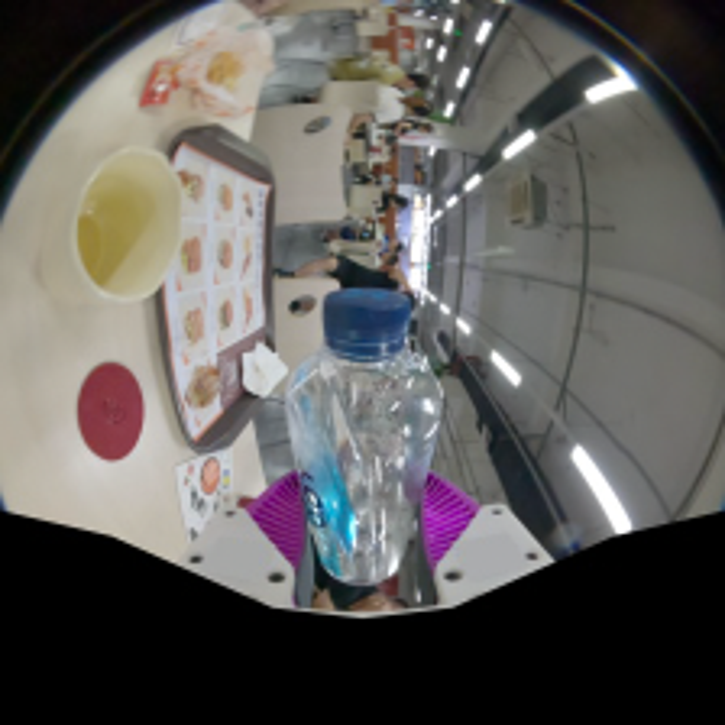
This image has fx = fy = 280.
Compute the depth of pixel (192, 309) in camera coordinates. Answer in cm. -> 28.8 centimeters.
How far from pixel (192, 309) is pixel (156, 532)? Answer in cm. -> 27.3 centimeters.
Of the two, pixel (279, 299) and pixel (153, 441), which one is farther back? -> Pixel (279, 299).
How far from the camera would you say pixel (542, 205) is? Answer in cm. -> 299.4 centimeters.
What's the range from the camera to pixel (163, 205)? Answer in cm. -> 12.5 centimeters.
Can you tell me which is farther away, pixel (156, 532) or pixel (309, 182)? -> Pixel (309, 182).
